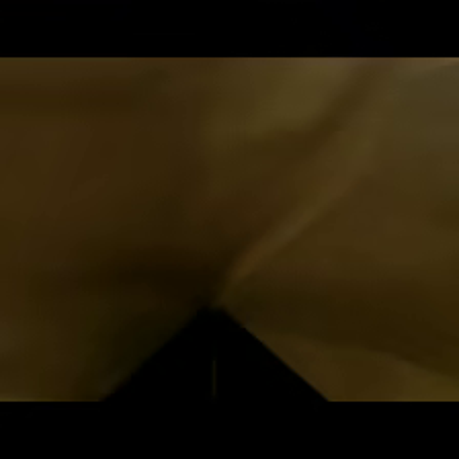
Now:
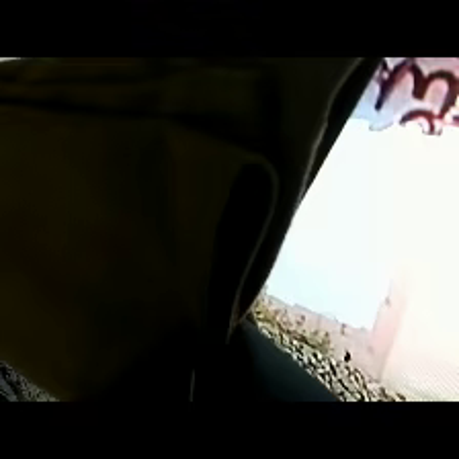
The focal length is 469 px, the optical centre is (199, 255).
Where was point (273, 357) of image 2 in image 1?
on the gripper
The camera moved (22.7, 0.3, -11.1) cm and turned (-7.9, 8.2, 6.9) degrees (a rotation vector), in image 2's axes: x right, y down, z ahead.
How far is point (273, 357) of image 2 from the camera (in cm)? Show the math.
Match in image 1: it moves with the camera, so can't triangulate
Estimated depth ≈ 12.7 cm
